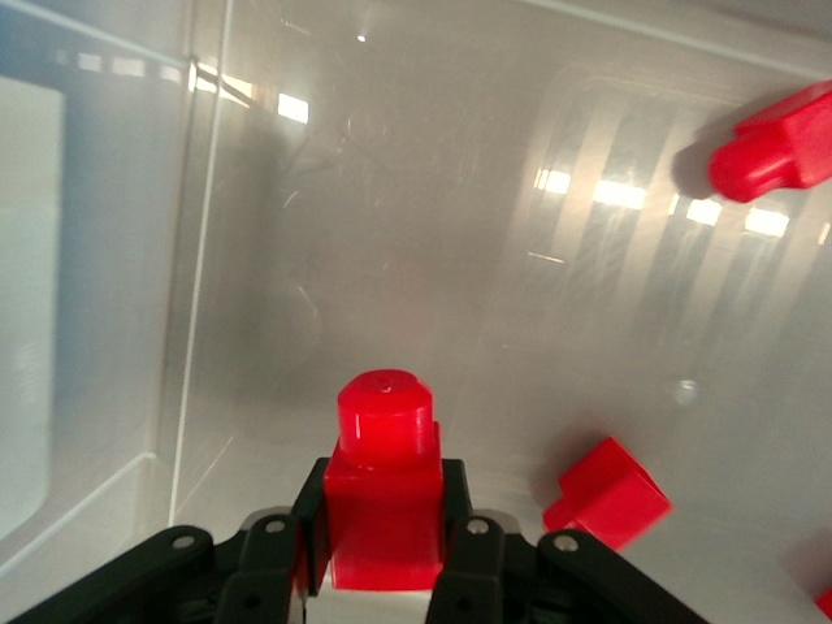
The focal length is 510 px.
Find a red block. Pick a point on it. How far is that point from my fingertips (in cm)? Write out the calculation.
Where the fingertips would meet: at (388, 508), depth ≈ 16.4 cm
Red block: at (384, 437), depth ≈ 13.1 cm
Ahead = object depth - fingertip depth = 13.1 - 16.4 = -3.3 cm
Right of the fingertips ≈ 0.1 cm
Down from the fingertips ≈ -3.1 cm
Total distance = √(ahead² + right² + down²) = √((-3.3)² + 0.1² + (-3.1)²) = 4.5 cm
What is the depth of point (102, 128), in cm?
21.6
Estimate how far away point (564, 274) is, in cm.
23.6
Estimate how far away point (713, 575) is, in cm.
28.4
